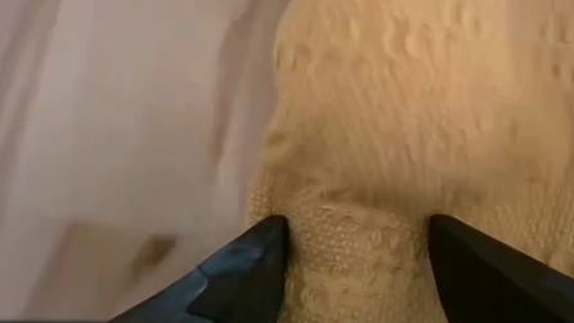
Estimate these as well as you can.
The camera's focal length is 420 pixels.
Q1. What's the camera depth reading for the spot at (260, 210)?
A: 3 cm
B: 5 cm
C: 11 cm
D: 1 cm
A1. C

Q2. What's the camera depth reading for the spot at (198, 315)?
A: 6 cm
B: 3 cm
A2. A

Q3. What's the camera depth reading for the spot at (564, 61)?
A: 11 cm
B: 20 cm
A3. A

Q4. What's the camera depth reading for the spot at (551, 308)?
A: 6 cm
B: 10 cm
A4. A

Q5. What's the camera depth reading for the spot at (406, 153)?
A: 6 cm
B: 18 cm
C: 10 cm
D: 32 cm
A5. C

